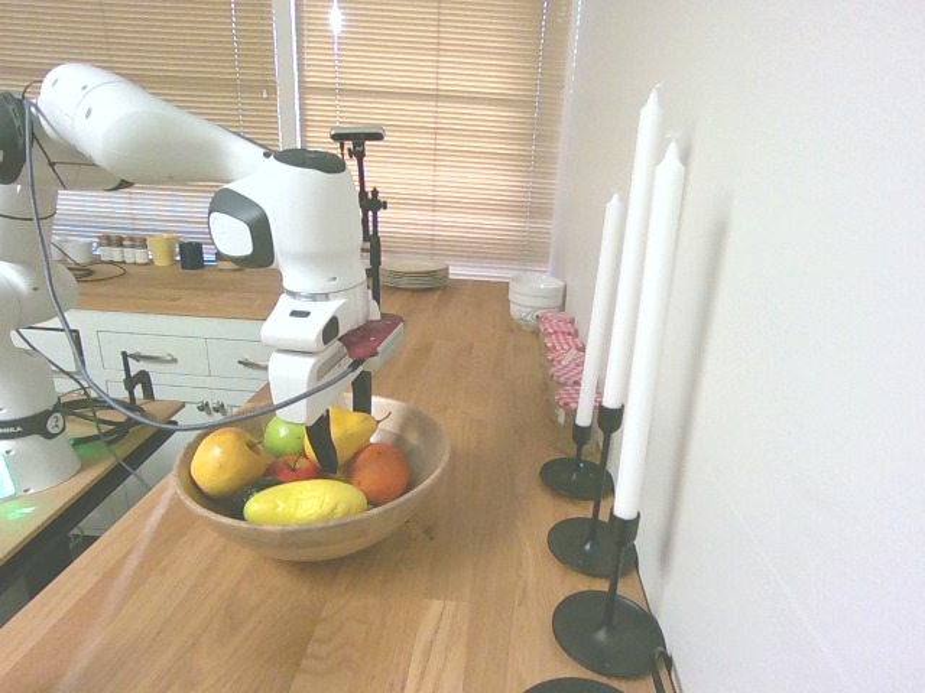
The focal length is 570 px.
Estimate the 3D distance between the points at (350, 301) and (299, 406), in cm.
11.8
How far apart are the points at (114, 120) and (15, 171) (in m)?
0.180
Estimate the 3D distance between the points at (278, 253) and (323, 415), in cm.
17.7
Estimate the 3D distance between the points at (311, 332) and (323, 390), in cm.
7.9
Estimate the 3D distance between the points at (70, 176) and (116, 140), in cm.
17.6
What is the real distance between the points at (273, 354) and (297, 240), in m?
0.114
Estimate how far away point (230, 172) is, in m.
0.720
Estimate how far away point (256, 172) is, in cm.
56.8
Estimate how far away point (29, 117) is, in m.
0.694
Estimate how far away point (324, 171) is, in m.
0.532
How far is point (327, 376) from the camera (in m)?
0.598
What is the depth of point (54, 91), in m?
0.663
